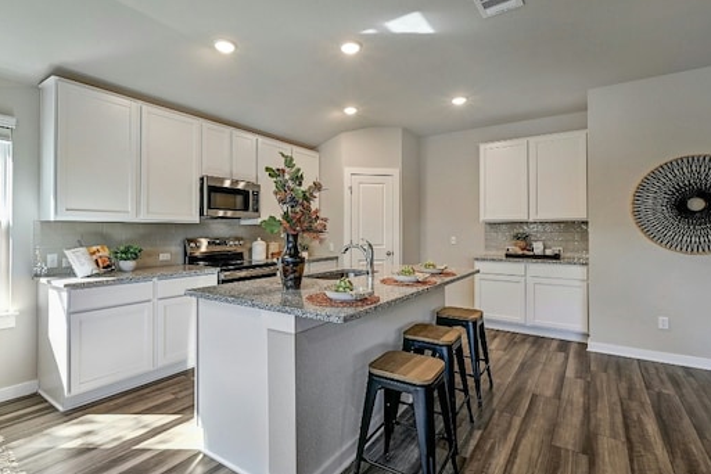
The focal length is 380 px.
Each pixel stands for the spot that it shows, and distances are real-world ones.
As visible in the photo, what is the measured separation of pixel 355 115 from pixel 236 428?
3791 mm

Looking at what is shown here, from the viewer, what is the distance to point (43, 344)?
2793 mm

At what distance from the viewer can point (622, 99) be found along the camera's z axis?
3.95 metres

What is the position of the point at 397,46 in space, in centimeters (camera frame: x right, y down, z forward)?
(33, -158, 310)

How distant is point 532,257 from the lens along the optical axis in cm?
479

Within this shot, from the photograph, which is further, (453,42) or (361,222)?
(361,222)

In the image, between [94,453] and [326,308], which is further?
[94,453]

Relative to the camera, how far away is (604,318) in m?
4.11

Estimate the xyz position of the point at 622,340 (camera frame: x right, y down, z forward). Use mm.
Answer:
(2676, 1034, 4034)

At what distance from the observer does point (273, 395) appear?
5.92ft

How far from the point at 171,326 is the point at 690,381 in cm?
445

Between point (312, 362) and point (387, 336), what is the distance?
0.80m

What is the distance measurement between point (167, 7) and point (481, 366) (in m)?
3.97

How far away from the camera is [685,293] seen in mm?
3775

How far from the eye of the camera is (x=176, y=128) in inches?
140

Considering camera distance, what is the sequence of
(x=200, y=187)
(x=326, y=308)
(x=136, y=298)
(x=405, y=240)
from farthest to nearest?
(x=405, y=240), (x=200, y=187), (x=136, y=298), (x=326, y=308)

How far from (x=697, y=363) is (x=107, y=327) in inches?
203

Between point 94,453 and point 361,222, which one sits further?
point 361,222

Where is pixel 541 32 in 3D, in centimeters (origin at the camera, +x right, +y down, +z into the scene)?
(141, -157, 294)

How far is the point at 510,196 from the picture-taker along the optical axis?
4907mm

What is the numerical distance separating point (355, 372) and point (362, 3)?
7.79 ft

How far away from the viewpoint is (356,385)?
2234 mm

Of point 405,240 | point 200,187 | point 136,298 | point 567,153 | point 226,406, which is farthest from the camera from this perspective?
point 405,240
